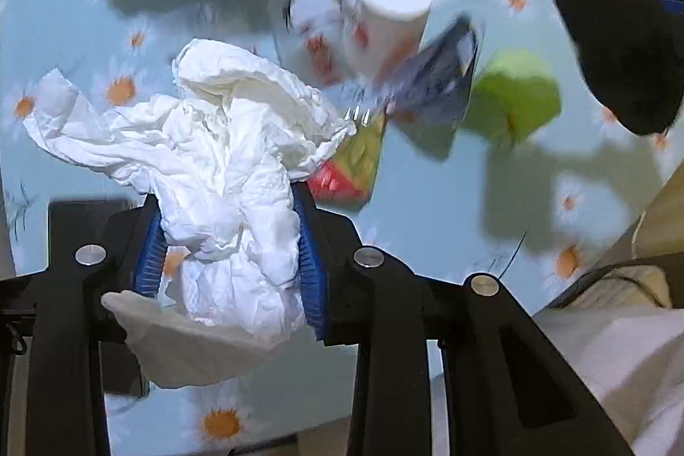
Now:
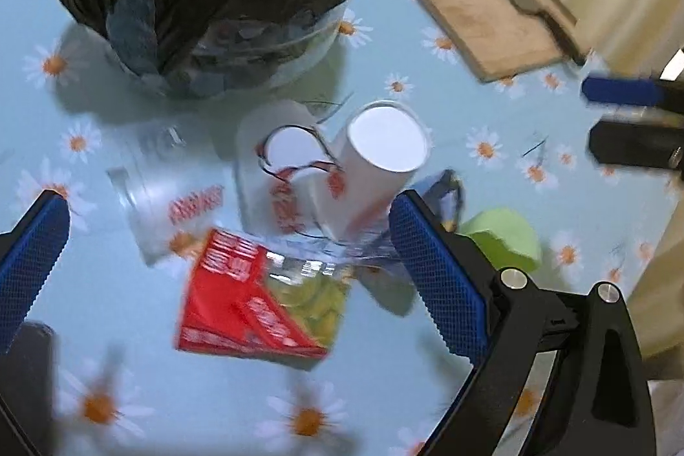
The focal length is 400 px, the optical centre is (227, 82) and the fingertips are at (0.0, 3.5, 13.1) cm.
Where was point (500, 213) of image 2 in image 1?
[516, 53]
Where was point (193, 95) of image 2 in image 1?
out of view
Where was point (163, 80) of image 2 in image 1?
out of view
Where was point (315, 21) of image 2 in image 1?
out of view
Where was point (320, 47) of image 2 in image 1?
out of view
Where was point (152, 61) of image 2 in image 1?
out of view
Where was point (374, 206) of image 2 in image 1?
[395, 54]
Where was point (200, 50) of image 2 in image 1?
out of view
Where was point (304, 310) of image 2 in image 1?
[343, 156]
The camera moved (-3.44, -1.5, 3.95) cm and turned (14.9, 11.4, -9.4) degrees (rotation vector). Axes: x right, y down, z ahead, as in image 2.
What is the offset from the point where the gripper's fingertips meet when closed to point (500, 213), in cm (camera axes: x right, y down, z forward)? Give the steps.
Match in image 1: (516, 53)
Lens distortion: too large to triangulate
Estimated depth ≈ 20.4 cm
Right of the camera ≈ 17.8 cm
Down from the camera ≈ 8.5 cm
From the fingertips = (right, down, depth) − fingertips = (17.8, 8.5, 20.4) − (0.0, 3.5, 13.1) = (17.8, 5.0, 7.3) cm
Would closing now pinch that exact spot? no
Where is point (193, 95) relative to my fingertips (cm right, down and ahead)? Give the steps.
Match in image 1: out of view, so can't triangulate
Estimated depth ≈ 30.4 cm
Right of the camera = (x − centre x) × depth / focal length = (193 − 227) × 30.4 / 400 = -2.6 cm
Down from the camera = (y − centre y) × depth / focal length = (95 − 82) × 30.4 / 400 = 1.0 cm
From the fingertips = (right, down, depth) − fingertips = (-2.6, 1.0, 30.4) − (0.0, 3.5, 13.1) = (-2.6, -2.5, 17.3) cm
Would closing now pinch that exact spot? no
